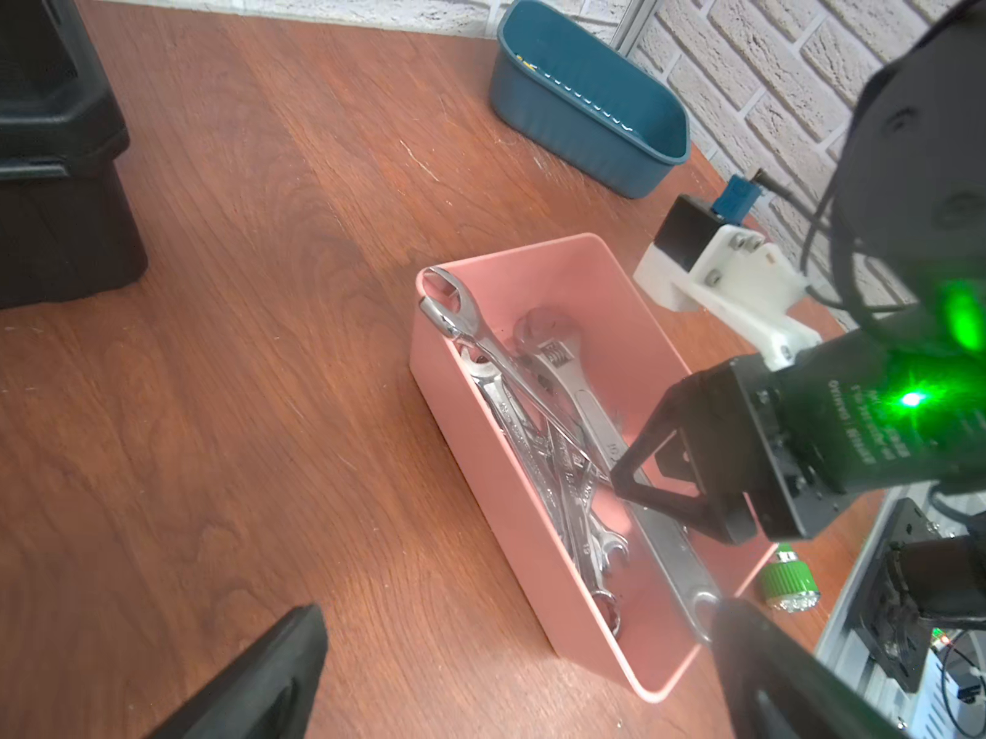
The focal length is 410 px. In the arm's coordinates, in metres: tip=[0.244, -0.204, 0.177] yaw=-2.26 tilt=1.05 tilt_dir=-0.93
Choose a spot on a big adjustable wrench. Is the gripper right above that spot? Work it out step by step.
Big adjustable wrench: pixel (580, 389)
Spot straight below the gripper: (409, 623)
Gap right in the picture ≈ 0.100 m
Gap up in the picture ≈ 0.142 m
Picture right, in the arm's axes = (cos(yaw), sin(yaw)) = (cos(-2.26), sin(-2.26)) = (-0.636, -0.772)
Picture up, in the arm's axes = (-sin(yaw), cos(yaw)) = (0.772, -0.636)
Move = gap right × picture right + gap up × picture up = 0.100 × (-0.636, -0.772) + 0.142 × (0.772, -0.636) = (0.046, -0.168) m
Goal = tip + move = (0.244, -0.204) + (0.046, -0.168) = (0.290, -0.372) m
Distance to move = √(0.046² + (-0.168)²) = 0.174 m
Lined up (within 0.02 m)? 0.174 ≥ 0.02, so no
